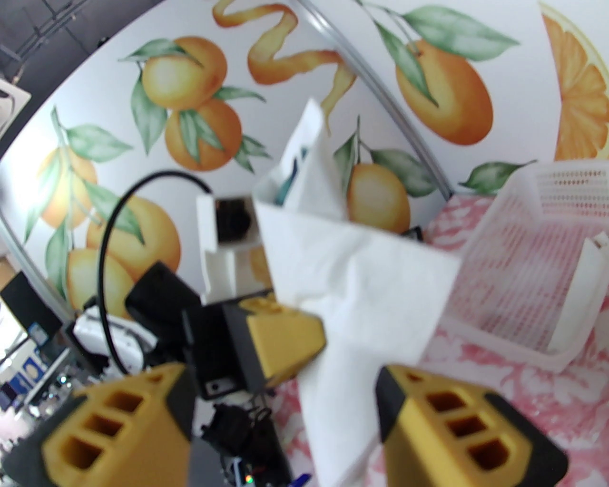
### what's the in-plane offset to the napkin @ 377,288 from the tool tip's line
3.5 cm right and 0.6 cm up, then it's aligned.

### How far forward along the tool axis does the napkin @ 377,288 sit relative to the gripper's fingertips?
About 4.2 cm along the axis.

